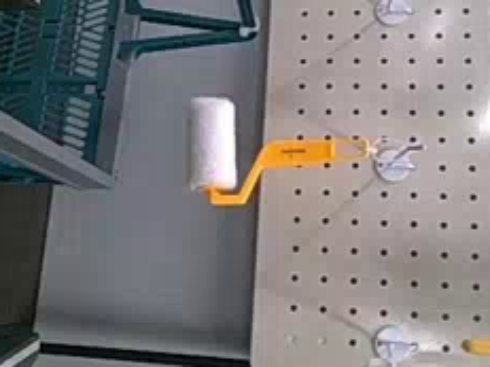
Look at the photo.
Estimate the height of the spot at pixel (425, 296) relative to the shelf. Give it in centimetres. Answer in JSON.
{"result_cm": 3.1}
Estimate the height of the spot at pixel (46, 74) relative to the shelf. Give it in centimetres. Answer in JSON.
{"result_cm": 15.5}
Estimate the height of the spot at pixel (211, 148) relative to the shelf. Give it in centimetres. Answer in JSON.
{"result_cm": 14.3}
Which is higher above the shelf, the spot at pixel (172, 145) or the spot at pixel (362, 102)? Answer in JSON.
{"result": "spot at pixel (362, 102)"}
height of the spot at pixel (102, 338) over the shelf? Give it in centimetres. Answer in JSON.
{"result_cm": 0.0}
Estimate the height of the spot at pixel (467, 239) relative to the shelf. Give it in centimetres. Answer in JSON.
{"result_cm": 2.9}
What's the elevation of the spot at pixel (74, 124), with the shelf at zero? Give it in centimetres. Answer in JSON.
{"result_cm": 15.5}
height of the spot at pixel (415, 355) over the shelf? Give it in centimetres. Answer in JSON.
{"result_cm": 3.1}
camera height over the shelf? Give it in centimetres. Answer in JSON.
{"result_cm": 50.3}
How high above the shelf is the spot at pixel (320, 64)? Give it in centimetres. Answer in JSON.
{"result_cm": 3.2}
